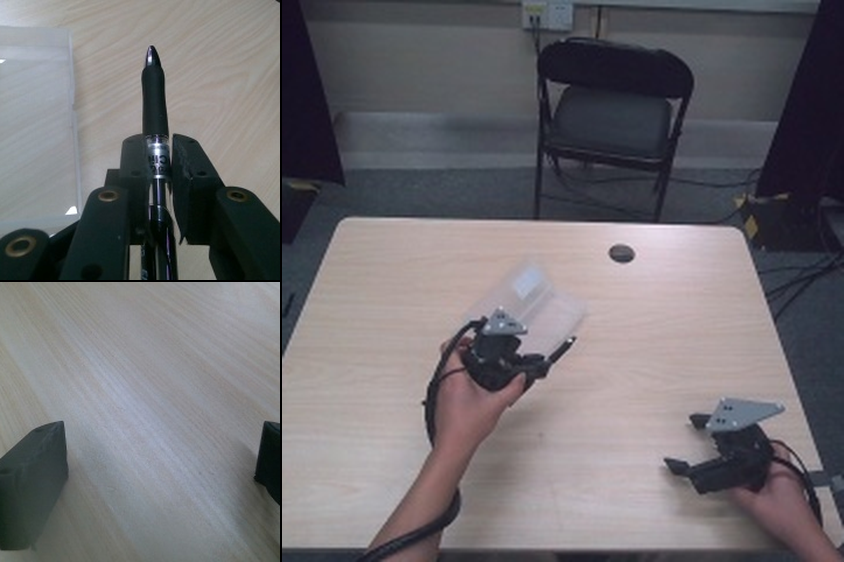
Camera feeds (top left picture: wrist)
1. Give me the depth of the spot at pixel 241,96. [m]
0.255
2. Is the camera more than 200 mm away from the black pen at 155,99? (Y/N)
N
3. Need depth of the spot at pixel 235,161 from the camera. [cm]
21.0
